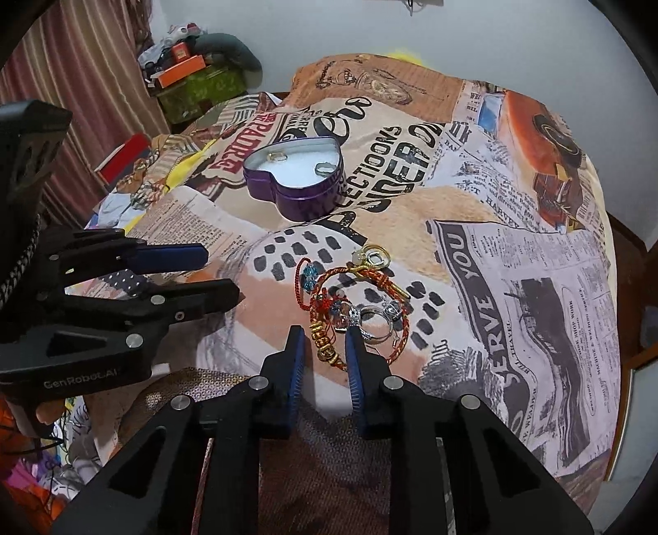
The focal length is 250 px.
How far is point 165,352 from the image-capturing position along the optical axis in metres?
0.110

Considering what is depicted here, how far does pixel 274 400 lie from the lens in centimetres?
7.0

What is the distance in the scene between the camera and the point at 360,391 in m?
0.077

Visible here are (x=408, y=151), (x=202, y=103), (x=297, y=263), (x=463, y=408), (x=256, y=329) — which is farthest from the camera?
(x=202, y=103)

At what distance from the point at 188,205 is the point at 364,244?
0.590ft

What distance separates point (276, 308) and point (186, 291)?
0.049m

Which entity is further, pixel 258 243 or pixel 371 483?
pixel 258 243

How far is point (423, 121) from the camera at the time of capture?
13.19 inches

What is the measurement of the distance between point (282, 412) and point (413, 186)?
229 millimetres

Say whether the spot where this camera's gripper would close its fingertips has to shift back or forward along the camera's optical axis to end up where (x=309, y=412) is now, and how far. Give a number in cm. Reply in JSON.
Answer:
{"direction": "back", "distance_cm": 3.2}

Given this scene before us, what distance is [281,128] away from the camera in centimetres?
30.4

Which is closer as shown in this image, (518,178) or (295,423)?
(295,423)

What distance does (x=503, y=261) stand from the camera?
0.564 feet

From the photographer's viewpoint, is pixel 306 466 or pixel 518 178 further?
pixel 518 178

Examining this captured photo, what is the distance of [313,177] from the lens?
0.719 feet

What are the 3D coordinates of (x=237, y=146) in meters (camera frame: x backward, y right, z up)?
(-0.282, -0.106, 0.159)

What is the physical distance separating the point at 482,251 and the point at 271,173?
187 mm

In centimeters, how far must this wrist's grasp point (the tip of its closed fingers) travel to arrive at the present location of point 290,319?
2.1

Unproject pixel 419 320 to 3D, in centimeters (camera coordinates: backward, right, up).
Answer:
(-13.1, 5.4, -2.6)

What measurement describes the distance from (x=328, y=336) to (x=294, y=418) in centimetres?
6.0

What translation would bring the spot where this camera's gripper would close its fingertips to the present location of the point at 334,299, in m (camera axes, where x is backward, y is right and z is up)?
(-0.011, 0.007, 0.021)

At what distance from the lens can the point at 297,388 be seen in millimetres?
79

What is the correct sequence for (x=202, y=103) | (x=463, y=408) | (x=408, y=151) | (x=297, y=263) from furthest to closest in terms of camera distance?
1. (x=202, y=103)
2. (x=408, y=151)
3. (x=297, y=263)
4. (x=463, y=408)

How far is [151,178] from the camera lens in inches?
25.86

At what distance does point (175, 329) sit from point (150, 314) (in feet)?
0.122

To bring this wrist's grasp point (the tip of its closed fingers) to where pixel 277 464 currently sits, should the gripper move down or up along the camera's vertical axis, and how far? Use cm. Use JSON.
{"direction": "down", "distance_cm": 3.8}

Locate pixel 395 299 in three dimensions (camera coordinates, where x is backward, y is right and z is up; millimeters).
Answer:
(-140, 43, -16)
